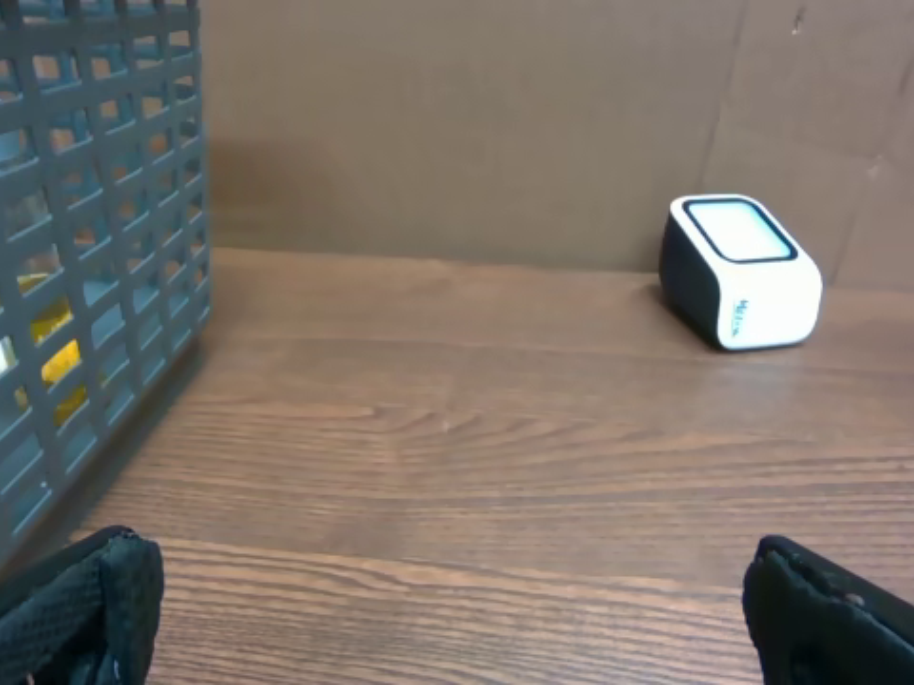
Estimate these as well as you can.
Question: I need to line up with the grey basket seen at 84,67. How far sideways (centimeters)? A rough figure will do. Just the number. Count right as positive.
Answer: -15

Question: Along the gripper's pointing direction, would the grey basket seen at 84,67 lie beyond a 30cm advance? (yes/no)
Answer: No.

